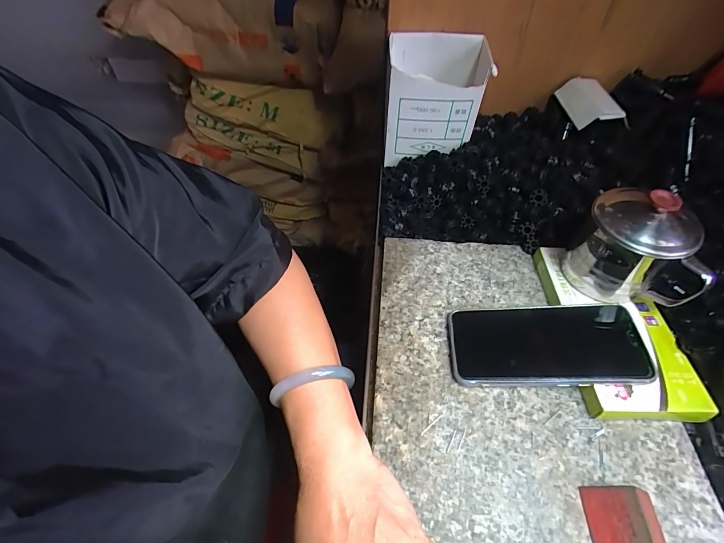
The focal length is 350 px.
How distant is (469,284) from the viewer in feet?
1.240

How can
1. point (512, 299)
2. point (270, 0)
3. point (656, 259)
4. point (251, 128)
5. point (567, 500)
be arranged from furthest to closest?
point (251, 128)
point (270, 0)
point (512, 299)
point (656, 259)
point (567, 500)

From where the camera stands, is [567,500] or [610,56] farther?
[610,56]

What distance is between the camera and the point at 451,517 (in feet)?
0.823

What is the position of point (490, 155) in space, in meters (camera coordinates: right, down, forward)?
(0.168, -0.152, 0.455)

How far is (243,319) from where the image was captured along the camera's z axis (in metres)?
0.307

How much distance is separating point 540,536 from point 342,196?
1113 millimetres

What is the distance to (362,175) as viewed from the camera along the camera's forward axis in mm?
1143

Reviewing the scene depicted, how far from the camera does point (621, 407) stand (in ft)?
0.917

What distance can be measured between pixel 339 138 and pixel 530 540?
0.994 meters

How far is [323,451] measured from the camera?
0.245m

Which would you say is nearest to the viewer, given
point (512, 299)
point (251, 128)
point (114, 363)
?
point (114, 363)

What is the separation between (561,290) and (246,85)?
94.9cm

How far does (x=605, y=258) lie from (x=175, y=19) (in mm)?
1018

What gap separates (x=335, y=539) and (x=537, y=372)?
0.198 metres

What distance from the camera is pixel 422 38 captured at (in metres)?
0.431

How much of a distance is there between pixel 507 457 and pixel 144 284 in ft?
0.953

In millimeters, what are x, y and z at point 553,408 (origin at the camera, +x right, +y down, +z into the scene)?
(164, 118, 298)

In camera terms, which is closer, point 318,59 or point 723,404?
point 723,404

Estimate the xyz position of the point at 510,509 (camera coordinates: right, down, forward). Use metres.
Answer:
(0.109, 0.174, 0.254)

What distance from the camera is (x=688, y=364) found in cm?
29.9

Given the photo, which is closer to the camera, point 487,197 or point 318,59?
point 487,197

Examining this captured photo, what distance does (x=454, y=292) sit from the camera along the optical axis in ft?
1.220
